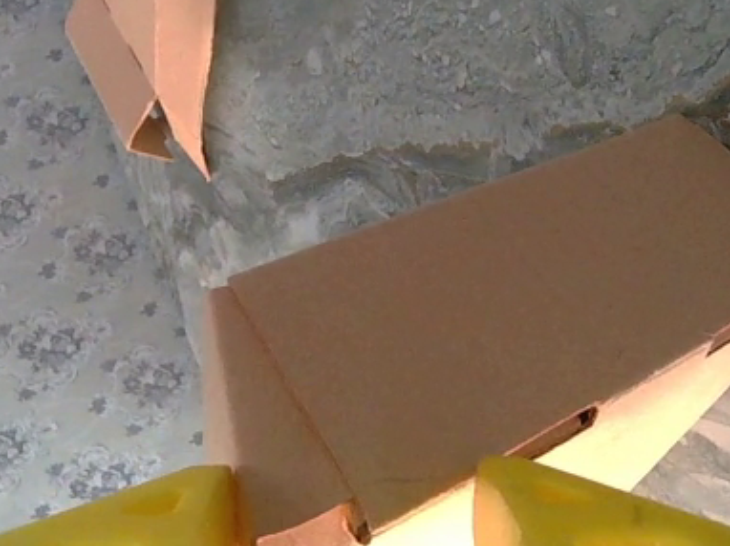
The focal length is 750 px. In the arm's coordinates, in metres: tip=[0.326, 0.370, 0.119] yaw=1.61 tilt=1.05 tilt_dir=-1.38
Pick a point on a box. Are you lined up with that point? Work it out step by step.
Box: at (566, 310)
Where the gripper would land, going straight down: (358, 496)
Error right in the image ≈ -0.007 m, after correcting for the viewing angle (in raw pixels, the point is right of the landing spot)
Error up in the image ≈ 0.009 m
Image right, in the arm's axes = (cos(yaw), sin(yaw)) = (cos(1.61), sin(1.61)) = (-0.039, 0.999)
Image up, in the arm's axes = (-sin(yaw), cos(yaw)) = (-0.999, -0.039)
Move = error right * image right + error up * image up = -0.007 * (-0.039, 0.999) + 0.009 * (-0.999, -0.039) = (-0.009, -0.007) m
New position = tip + move = (0.326, 0.370) + (-0.009, -0.007) = (0.317, 0.363) m
Distance to move = sqrt((-0.009)^2 + (-0.007)^2) = 0.011 m
Lined up (within 0.02 m)? 0.011 < 0.02, so yes
